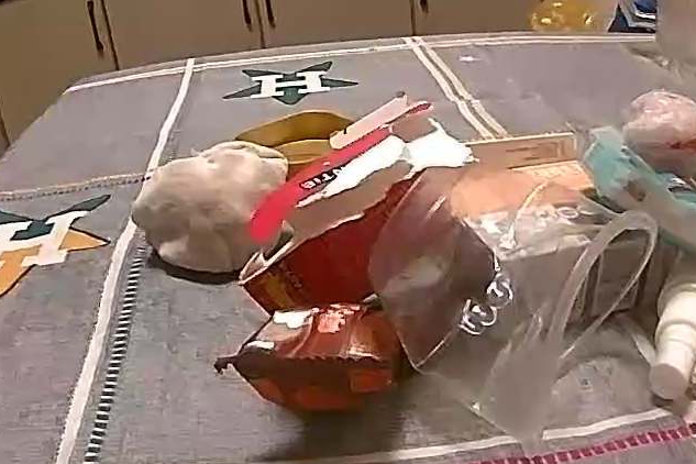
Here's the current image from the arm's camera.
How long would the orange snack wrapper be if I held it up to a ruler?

4.7 cm

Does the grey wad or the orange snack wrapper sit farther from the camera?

the grey wad

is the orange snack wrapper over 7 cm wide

no

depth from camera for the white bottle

19.6 cm

